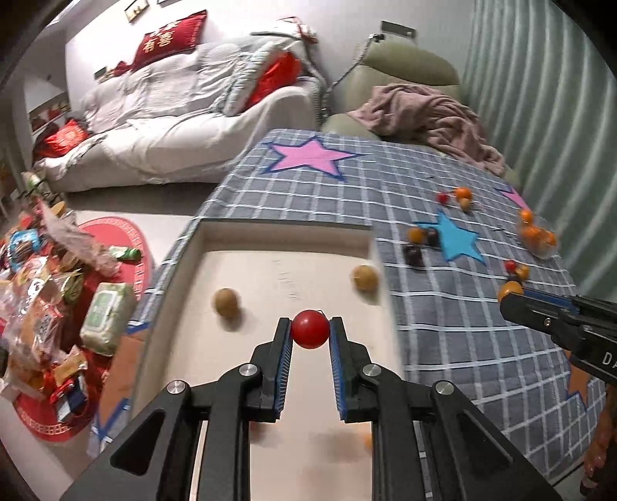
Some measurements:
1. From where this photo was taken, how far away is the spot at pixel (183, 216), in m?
It's about 1.164 m away.
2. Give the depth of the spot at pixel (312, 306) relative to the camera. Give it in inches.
Approximately 9.1 in.
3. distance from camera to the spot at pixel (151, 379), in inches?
Estimated at 5.8 in.
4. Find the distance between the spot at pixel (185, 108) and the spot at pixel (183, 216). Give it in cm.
I'd say 82.7 cm.
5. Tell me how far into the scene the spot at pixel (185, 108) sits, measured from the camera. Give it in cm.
Around 120.6 cm.
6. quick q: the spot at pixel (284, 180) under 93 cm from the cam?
Yes
